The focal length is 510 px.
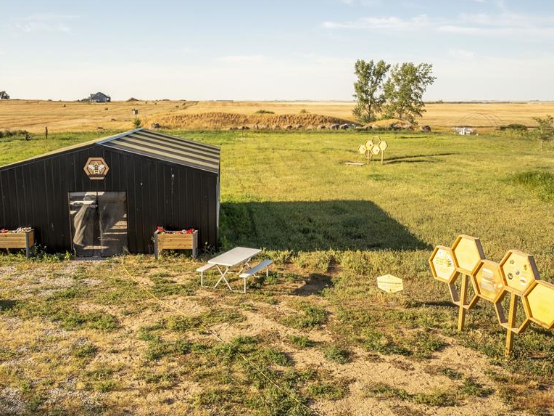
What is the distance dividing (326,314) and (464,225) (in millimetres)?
10745

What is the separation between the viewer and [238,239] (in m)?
18.2

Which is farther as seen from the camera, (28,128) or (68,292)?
(28,128)

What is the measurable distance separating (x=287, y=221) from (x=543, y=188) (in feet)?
48.3

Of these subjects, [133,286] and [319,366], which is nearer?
[319,366]

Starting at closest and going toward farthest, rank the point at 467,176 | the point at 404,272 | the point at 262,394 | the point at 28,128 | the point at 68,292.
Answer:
1. the point at 262,394
2. the point at 68,292
3. the point at 404,272
4. the point at 467,176
5. the point at 28,128

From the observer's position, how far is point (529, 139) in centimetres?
6154

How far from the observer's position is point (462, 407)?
330 inches

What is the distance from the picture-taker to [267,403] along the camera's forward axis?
8150mm

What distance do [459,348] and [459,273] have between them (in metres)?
1.65

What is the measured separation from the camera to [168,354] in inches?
382

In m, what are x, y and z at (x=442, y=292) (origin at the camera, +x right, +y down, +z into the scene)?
(4.25, 2.20, 13.62)

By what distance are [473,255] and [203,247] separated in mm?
8735

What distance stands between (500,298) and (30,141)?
5112 cm

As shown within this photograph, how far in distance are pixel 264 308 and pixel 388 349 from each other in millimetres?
3199

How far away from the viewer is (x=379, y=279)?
13143 mm

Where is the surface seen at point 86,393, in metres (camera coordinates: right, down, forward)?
(-3.16, 3.08, 8.17)

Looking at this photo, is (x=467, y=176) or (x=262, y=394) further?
(x=467, y=176)

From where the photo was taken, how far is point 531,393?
8.90 m

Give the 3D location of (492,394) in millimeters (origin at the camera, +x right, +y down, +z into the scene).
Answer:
(3556, 3108, 8831)

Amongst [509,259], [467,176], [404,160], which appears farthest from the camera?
[404,160]

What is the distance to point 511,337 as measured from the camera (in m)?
10.2

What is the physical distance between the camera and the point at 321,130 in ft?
236
